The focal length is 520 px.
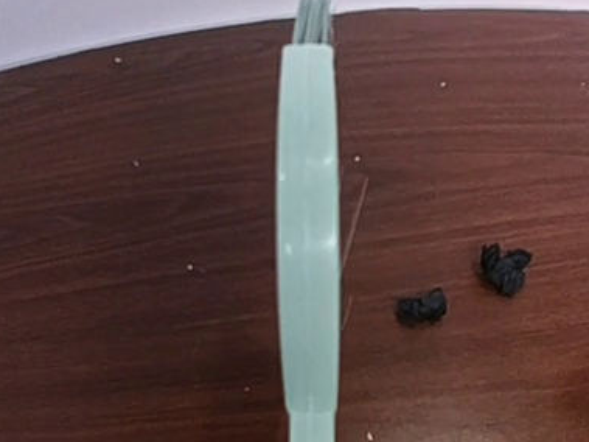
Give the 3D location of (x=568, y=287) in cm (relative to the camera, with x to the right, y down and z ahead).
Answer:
(17.6, 4.1, 30.3)

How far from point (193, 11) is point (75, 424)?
1.359 feet

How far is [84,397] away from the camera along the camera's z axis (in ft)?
0.903

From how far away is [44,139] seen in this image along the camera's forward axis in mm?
419

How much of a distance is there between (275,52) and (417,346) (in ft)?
1.011

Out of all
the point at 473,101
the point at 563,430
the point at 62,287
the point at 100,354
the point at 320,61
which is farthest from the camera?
the point at 473,101

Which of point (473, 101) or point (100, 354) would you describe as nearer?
point (100, 354)

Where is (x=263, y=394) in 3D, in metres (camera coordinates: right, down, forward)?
(-0.017, 0.094, 0.274)

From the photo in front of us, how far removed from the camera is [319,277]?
8.1 cm

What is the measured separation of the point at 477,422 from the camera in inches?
10.07

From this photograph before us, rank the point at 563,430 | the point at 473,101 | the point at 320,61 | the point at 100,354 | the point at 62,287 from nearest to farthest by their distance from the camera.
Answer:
the point at 320,61, the point at 563,430, the point at 100,354, the point at 62,287, the point at 473,101

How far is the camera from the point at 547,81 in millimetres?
436

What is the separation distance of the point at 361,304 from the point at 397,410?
0.068 m

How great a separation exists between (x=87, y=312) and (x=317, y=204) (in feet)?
0.895

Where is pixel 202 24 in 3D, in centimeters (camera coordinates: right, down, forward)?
(-9.6, -20.5, 51.6)

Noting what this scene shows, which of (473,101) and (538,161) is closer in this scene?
(538,161)

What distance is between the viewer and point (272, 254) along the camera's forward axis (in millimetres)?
332

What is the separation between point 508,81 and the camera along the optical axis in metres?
0.436

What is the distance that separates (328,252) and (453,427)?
0.219m

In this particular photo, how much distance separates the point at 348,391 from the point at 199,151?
0.215 m

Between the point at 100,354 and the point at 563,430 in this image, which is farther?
the point at 100,354

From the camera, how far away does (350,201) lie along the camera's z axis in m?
0.356

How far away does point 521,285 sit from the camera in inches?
11.84
